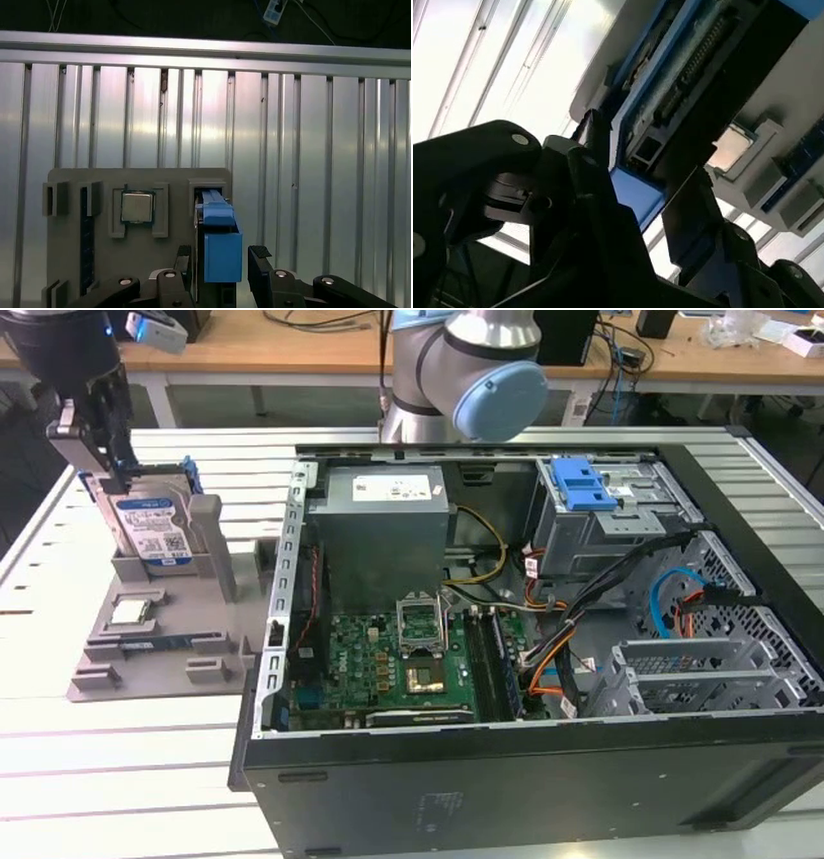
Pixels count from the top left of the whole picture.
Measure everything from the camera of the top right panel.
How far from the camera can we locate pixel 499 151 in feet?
0.33

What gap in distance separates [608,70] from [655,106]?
0.475ft

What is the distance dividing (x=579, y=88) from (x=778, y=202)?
0.536 feet

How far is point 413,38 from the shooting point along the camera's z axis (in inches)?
10.92

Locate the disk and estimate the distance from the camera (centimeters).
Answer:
[698, 72], 12.4 centimeters

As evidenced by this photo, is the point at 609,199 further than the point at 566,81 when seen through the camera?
No

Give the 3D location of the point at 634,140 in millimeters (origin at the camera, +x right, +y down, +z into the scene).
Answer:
(5, -4, 137)

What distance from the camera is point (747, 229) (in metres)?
0.34

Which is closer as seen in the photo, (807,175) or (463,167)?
(463,167)

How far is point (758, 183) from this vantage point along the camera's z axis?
11.85 inches

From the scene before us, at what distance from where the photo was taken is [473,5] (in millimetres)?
266

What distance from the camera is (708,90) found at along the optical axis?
125 millimetres

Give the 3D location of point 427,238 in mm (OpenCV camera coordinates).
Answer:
(-34, 15, 70)

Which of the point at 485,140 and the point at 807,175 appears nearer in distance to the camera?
the point at 485,140

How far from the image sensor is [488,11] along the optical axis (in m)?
0.27

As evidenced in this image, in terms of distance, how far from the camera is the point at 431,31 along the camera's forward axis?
275 mm

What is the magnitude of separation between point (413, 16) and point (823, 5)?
0.26m

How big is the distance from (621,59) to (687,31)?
0.13m
